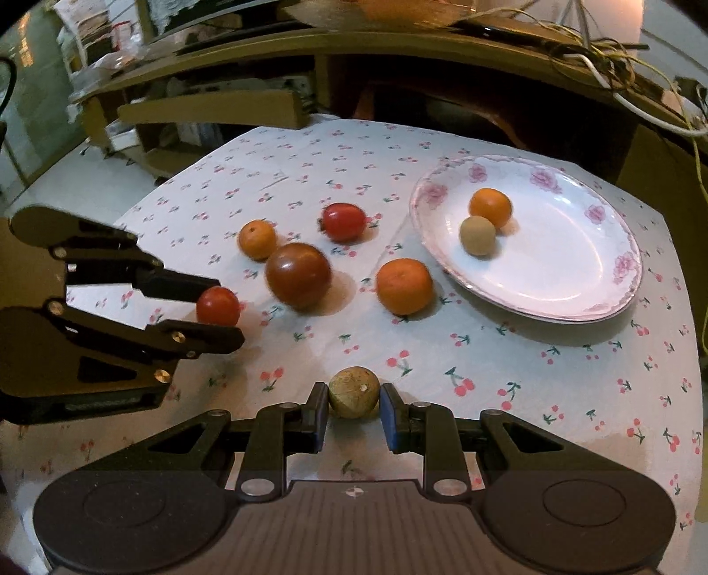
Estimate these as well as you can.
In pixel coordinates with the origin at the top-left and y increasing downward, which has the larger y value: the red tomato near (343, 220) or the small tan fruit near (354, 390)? the small tan fruit
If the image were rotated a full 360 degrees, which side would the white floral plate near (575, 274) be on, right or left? right
